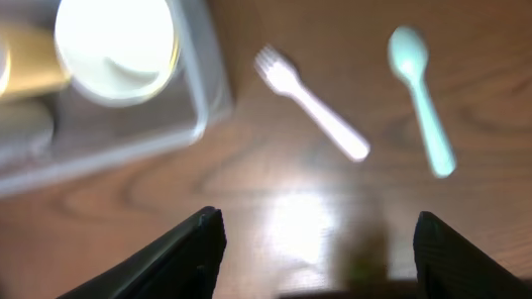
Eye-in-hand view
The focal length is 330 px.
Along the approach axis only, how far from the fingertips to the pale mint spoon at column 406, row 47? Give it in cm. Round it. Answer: 26 cm
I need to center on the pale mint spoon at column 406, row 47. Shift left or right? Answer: Right
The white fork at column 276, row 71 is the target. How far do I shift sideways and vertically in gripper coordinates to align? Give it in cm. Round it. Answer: Left by 4 cm; down by 3 cm
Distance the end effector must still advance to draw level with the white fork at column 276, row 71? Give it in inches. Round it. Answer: 11 in
